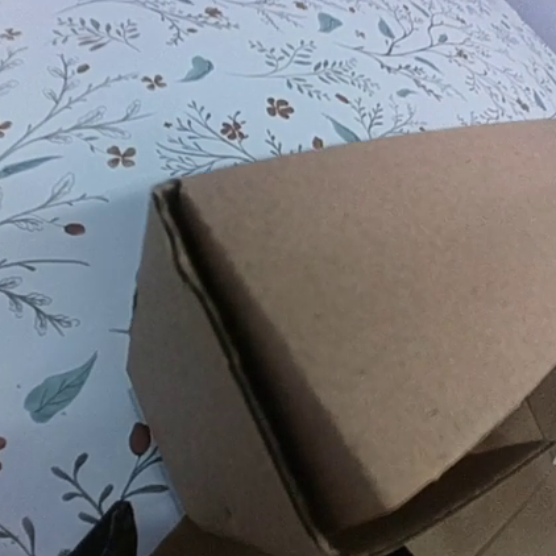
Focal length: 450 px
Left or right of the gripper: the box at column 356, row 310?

right

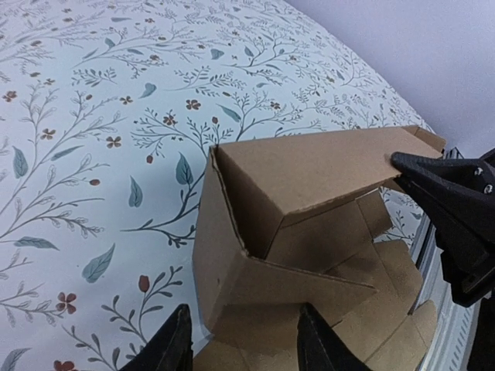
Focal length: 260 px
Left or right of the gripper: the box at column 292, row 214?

right

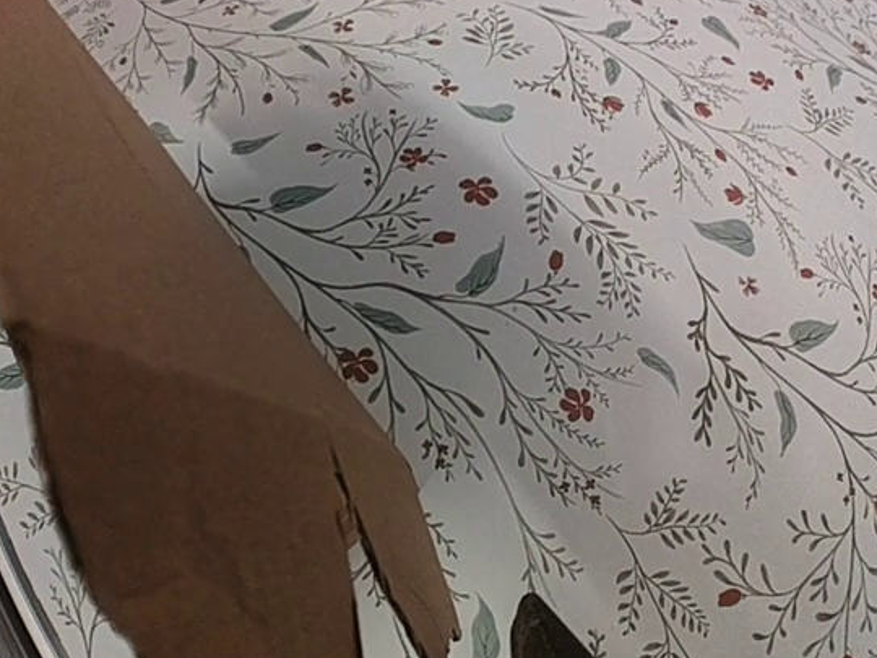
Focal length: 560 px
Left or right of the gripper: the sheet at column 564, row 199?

right

